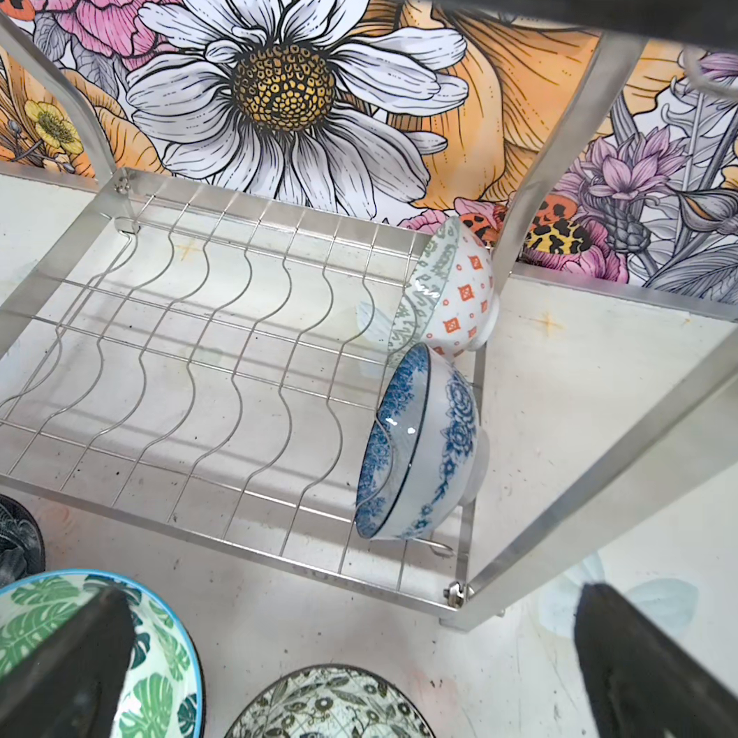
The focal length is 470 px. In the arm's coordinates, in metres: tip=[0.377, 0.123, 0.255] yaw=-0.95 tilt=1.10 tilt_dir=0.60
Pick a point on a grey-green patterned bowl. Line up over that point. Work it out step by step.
Grey-green patterned bowl: at (327, 701)
Going straight down, the gripper lands at: (332, 673)
Error right in the image ~ -0.001 m
Error up in the image ~ -0.010 m
Image right, in the arm's axes = (cos(yaw), sin(yaw)) = (cos(-0.95), sin(-0.95)) = (0.582, -0.813)
Image up, in the arm's axes = (-sin(yaw), cos(yaw)) = (0.813, 0.582)
Move = error right * image right + error up * image up = -0.001 * (0.582, -0.813) + (-0.010) * (0.813, 0.582) = (-0.009, -0.005) m
Target = tip + move = (0.377, 0.123) + (-0.009, -0.005) = (0.368, 0.118) m
Distance to move = sqrt((-0.009)**2 + (-0.005)**2) = 0.010 m
Lined up before moving (within 0.02 m)? 0.010 < 0.02, so yes
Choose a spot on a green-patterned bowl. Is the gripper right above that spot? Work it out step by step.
Green-patterned bowl: at (160, 710)
Going straight down, the gripper lands at: (332, 673)
Error right in the image ~ -0.085 m
Error up in the image ~ -0.013 m
Image right, in the arm's axes = (cos(yaw), sin(yaw)) = (cos(-0.95), sin(-0.95)) = (0.582, -0.813)
Image up, in the arm's axes = (-sin(yaw), cos(yaw)) = (0.813, 0.582)
Move = error right * image right + error up * image up = -0.085 * (0.582, -0.813) + (-0.013) * (0.813, 0.582) = (-0.060, 0.062) m
Target = tip + move = (0.377, 0.123) + (-0.060, 0.062) = (0.317, 0.185) m
Distance to move = sqrt((-0.060)**2 + 0.062**2) = 0.086 m
Lined up (within 0.02 m)? 0.086 >= 0.02, so no
